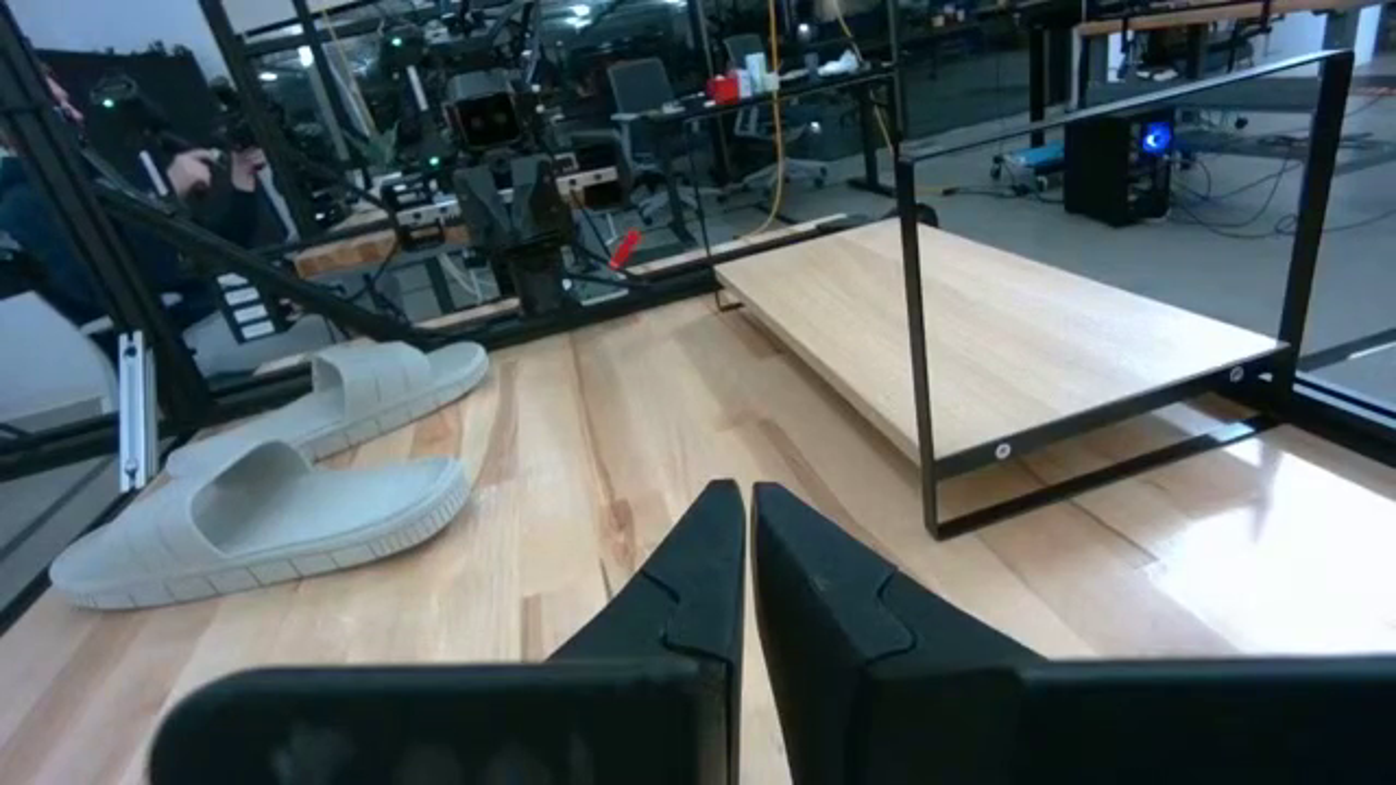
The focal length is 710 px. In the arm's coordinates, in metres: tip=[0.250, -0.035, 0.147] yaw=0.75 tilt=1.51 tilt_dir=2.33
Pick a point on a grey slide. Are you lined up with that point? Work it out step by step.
Grey slide: at (265, 524)
Spot straight below the gripper: below the picture
Offset right in the picture: about -0.310 m
Offset up in the picture: about 0.272 m
Picture right, in the arm's axes = (cos(yaw), sin(yaw)) = (cos(0.75), sin(0.75)) = (0.732, 0.682)
Picture up, in the arm's axes = (-sin(yaw), cos(yaw)) = (-0.682, 0.732)
Move = offset right * picture right + offset up * picture up = -0.310 * (0.732, 0.682) + 0.272 * (-0.682, 0.732) = (-0.412, -0.012) m
Target = tip + move = (0.250, -0.035) + (-0.412, -0.012) = (-0.162, -0.047) m
Length of the move = sqrt((-0.412)^2 + (-0.012)^2) = 0.412 m
Lined up (within 0.02 m)? 0.412 >= 0.02, so no
